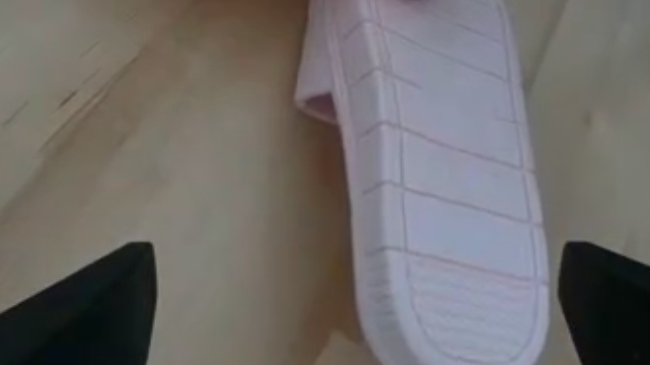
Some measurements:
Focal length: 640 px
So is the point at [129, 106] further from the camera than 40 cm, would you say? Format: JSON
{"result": false}

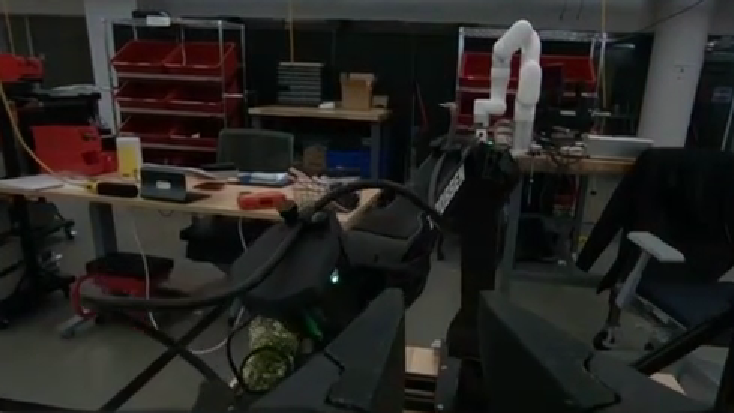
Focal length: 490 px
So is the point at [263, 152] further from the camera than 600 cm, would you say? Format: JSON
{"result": false}

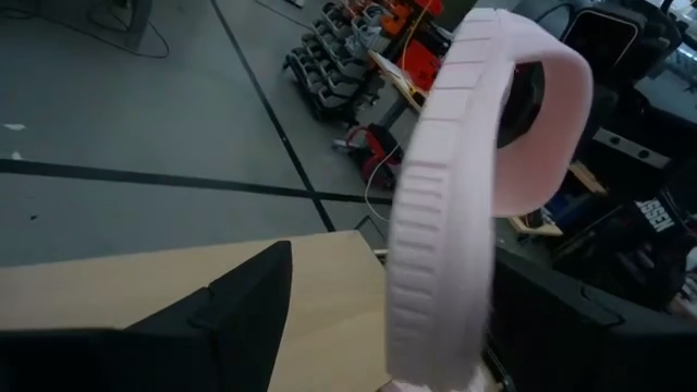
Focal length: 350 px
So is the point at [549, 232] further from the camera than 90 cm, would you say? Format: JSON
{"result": true}

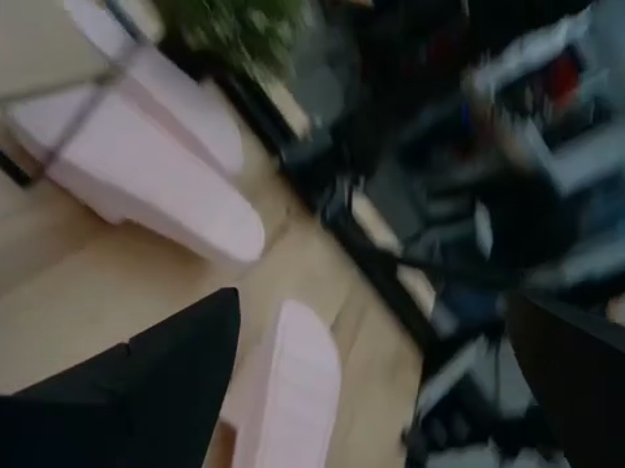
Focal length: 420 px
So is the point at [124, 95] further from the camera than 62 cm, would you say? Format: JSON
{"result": false}

